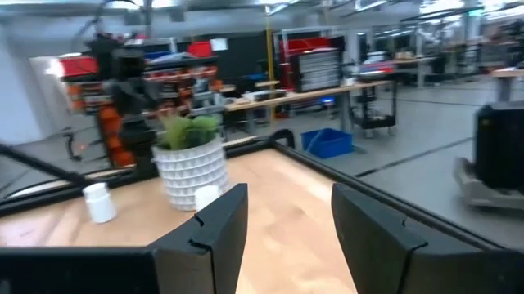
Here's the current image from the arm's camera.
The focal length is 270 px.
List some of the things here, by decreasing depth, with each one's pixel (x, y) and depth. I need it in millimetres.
black rolling cart: [363, 113], 3159 mm
blue plastic bin: [329, 143], 2787 mm
wooden workbench: [291, 97], 2474 mm
black box: [499, 155], 1521 mm
small white bottle: [101, 208], 501 mm
green plant: [181, 133], 484 mm
white textured plant pot: [182, 172], 477 mm
wooden workbench: [292, 246], 370 mm

